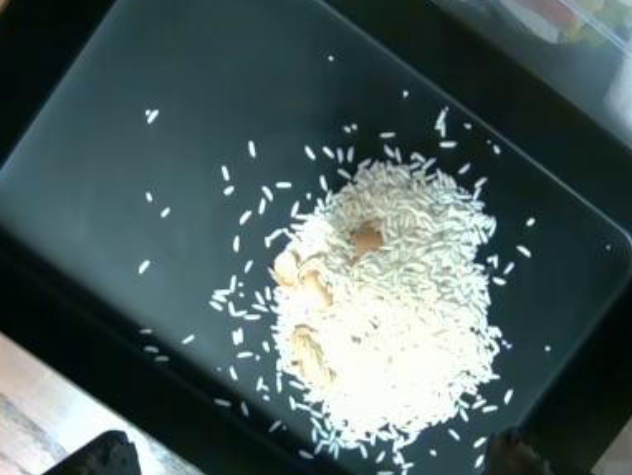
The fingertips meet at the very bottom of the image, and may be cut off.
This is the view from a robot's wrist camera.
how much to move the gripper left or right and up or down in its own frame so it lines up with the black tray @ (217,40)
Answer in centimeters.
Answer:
Shift 3.8 centimetres left and 5.9 centimetres up.
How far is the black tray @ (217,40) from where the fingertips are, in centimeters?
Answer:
The black tray @ (217,40) is 18.5 centimetres away.
